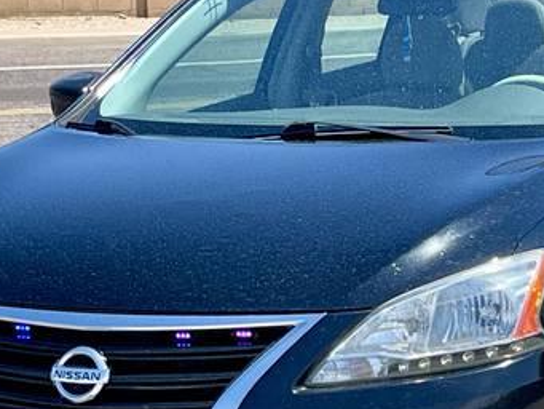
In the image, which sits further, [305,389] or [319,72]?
[319,72]

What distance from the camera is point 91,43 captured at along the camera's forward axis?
77.3 ft

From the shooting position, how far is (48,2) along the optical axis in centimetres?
2615

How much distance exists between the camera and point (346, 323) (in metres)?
4.00

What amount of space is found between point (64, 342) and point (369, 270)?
67 centimetres

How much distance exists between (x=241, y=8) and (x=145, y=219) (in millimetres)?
1643

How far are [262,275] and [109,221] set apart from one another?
51cm

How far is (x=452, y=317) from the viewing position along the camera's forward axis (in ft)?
13.3

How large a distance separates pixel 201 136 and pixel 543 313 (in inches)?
52.0

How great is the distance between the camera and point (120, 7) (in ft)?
88.0

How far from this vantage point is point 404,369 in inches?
157

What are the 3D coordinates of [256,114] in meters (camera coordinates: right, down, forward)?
(-0.04, -0.25, 5.28)

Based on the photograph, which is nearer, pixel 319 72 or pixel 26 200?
pixel 26 200

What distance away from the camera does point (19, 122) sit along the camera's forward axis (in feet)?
47.9

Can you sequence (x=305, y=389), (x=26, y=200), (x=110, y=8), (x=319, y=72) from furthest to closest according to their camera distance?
(x=110, y=8) → (x=319, y=72) → (x=26, y=200) → (x=305, y=389)

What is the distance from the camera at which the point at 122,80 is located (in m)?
5.68

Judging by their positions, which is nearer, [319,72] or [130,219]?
[130,219]

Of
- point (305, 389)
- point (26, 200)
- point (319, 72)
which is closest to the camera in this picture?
point (305, 389)

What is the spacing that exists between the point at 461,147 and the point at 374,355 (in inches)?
37.5

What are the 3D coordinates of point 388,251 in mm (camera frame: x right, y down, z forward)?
(255, 103, 4159)

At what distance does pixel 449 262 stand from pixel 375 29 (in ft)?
5.22

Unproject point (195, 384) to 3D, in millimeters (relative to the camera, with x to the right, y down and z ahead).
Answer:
(-160, 375, 3976)

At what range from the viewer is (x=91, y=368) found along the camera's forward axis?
404 cm
